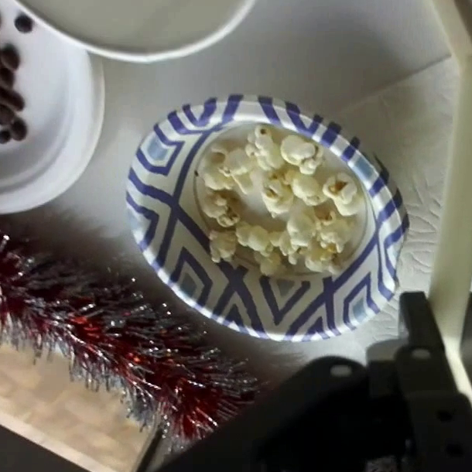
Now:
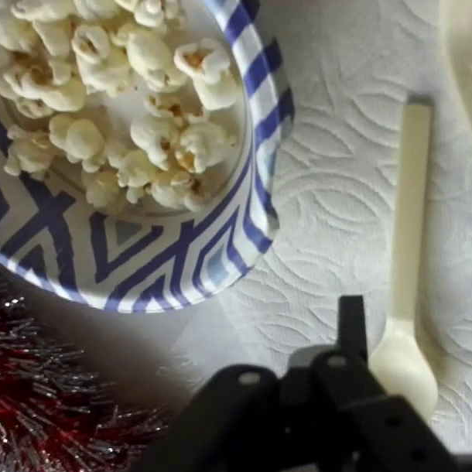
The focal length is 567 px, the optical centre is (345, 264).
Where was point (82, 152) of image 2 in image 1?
[259, 244]
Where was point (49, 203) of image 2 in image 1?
[233, 274]
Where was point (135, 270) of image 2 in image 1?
[299, 314]
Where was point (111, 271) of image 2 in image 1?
[283, 316]
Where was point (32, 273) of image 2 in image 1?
[234, 324]
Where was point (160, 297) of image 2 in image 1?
[321, 331]
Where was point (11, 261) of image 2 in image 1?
[220, 318]
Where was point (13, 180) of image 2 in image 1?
[212, 264]
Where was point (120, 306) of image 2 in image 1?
[293, 339]
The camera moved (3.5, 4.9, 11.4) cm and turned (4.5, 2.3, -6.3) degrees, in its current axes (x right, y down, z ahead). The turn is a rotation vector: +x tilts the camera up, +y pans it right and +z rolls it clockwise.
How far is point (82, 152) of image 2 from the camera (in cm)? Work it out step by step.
In image 1: (259, 244)
Lens distortion: small
Corrected for the turn = (259, 244) rotated by (-4.5, -2.3, 6.3) degrees = (236, 278)
Disparity in x = 236 − 82 = 154 px
Pixels from centre = 236 − 345 = -109 px
Depth = (focal length × move right − pixels from centre × move ahead) / disparity = (567 × 3.5 − (-109) × 11.4) / 154 = (1984.5 − (-1242.6)) / 154 = 3227.1 / 154 = 21.0 cm
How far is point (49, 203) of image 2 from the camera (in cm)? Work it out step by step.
In image 1: (233, 274)
Lens distortion: small
Corrected for the turn = (233, 274) rotated by (-4.5, -2.3, 6.3) degrees = (206, 305)
Disparity in x = 206 − 49 = 157 px
Pixels from centre = 206 − 345 = -139 px
Depth = (focal length × move right − pixels from centre × move ahead) / disparity = (567 × 3.5 − (-139) × 11.4) / 157 = (1984.5 − (-1584.6)) / 157 = 3569.1 / 157 = 22.7 cm
